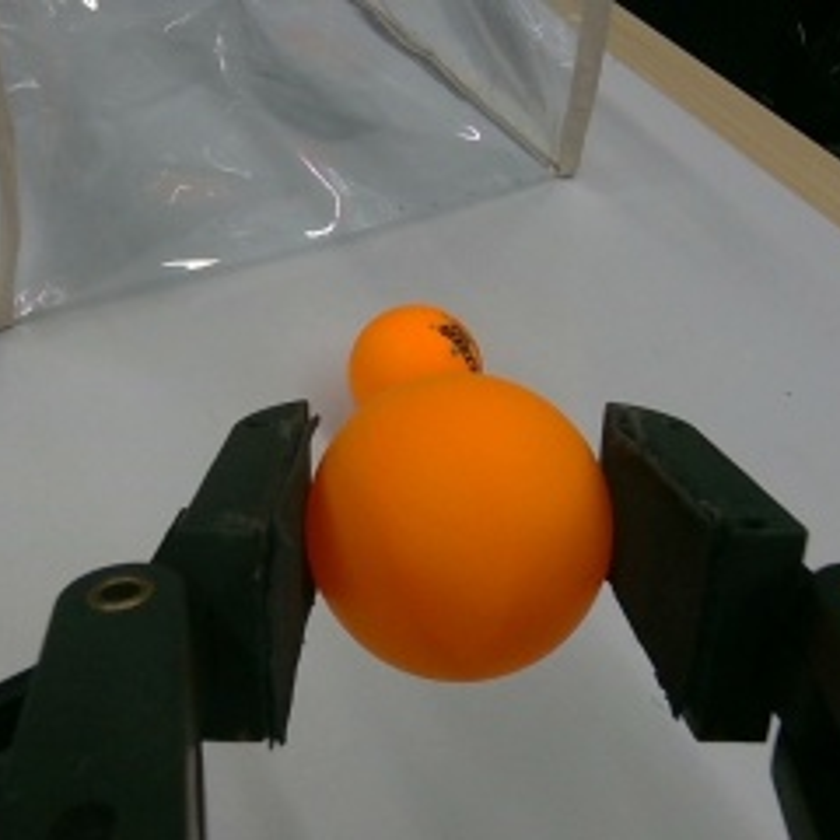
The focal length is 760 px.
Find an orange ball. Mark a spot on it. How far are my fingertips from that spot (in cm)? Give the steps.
Where the fingertips would meet: pixel (453, 476), depth ≈ 11.2 cm
Orange ball: pixel (460, 523), depth ≈ 7.9 cm
Forward = object depth − fingertip depth = 7.9 − 11.2 = -3.3 cm
Right of the fingertips ≈ -0.2 cm
Down from the fingertips ≈ 0.2 cm
Straight-line distance = √(forward² + right² + down²) = √((-3.3)² + (-0.2)² + 0.2²) = 3.3 cm
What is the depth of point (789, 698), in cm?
7.2
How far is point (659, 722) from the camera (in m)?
0.19
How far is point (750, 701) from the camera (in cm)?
7.6
